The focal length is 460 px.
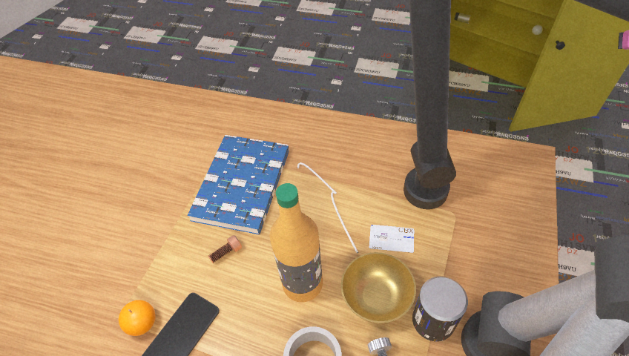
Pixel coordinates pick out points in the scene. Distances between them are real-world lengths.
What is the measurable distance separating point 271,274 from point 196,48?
168.8 centimetres

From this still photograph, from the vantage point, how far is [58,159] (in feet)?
3.555

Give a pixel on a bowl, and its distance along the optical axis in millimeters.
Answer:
[378,288], 852 millimeters

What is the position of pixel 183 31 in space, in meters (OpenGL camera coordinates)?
(-0.666, 0.745, -2.360)

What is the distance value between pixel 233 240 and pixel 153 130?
403mm

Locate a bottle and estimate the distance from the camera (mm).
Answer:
(296, 248), 690 mm

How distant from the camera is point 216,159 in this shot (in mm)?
1028

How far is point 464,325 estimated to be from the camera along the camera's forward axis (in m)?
0.794

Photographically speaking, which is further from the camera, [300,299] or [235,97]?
[235,97]

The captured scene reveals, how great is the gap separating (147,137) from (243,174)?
0.285m

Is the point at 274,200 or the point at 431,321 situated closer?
the point at 431,321

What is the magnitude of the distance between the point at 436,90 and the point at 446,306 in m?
0.333

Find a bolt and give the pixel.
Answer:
(226, 248)

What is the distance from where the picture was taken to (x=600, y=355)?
54.3 centimetres

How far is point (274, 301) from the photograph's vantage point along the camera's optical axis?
33.52 inches

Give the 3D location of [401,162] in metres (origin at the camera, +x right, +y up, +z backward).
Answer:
(0.193, 0.034, -1.028)

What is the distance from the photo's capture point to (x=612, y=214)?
1.617 metres

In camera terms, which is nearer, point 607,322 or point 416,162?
point 607,322

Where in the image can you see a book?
[239, 185]

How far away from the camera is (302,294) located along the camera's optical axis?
32.16 inches

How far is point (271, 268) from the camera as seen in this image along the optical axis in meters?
0.891
